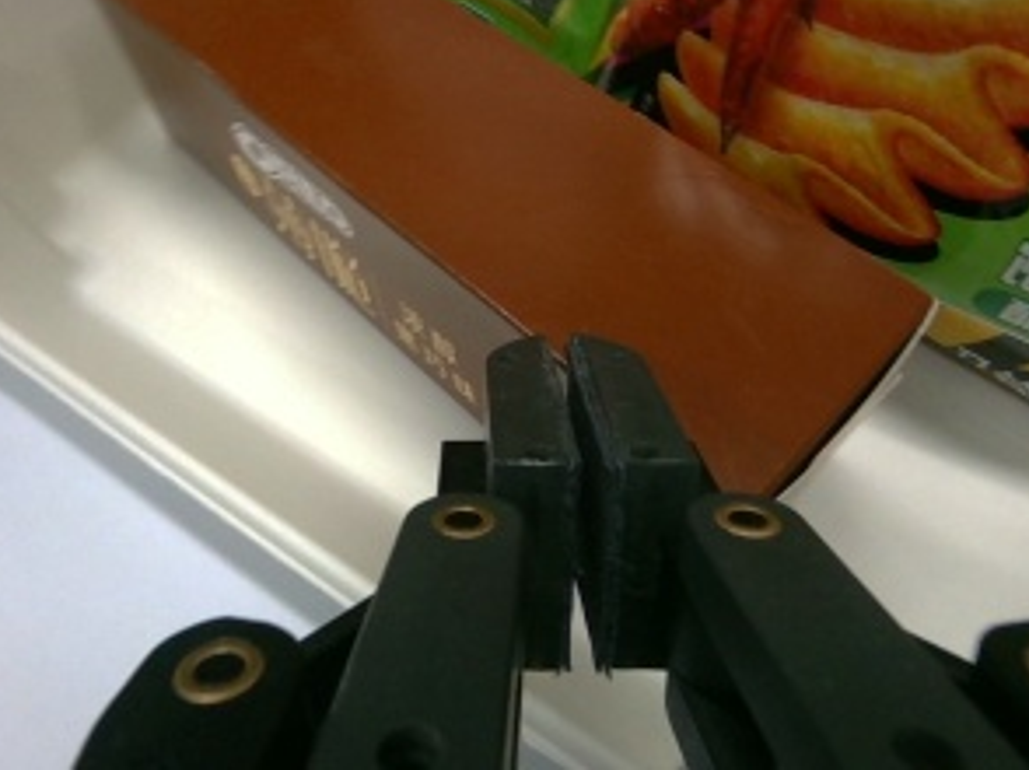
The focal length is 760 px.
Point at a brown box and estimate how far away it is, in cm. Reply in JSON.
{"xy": [575, 194], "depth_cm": 12.7}
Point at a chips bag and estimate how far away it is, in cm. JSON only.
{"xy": [1013, 124], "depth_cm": 11.5}
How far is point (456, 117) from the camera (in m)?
0.14
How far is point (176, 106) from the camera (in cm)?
18.2
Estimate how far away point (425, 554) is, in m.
0.07
